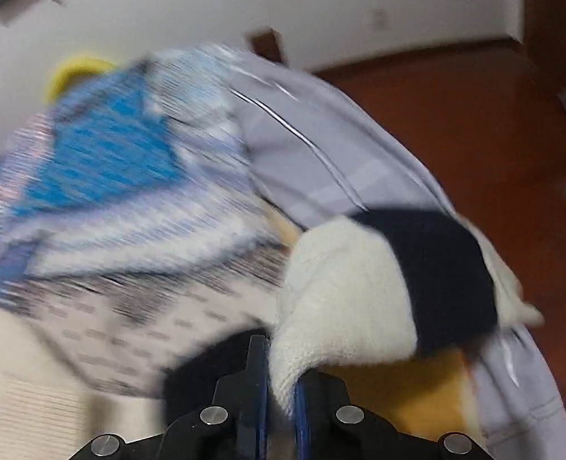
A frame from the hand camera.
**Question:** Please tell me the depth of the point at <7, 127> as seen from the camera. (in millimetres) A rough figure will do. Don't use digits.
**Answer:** One thousand one hundred fifty-two millimetres

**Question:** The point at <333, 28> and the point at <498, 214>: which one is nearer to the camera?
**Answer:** The point at <498, 214>

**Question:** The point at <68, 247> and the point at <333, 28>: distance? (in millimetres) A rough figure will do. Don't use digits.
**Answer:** One thousand four hundred forty-one millimetres

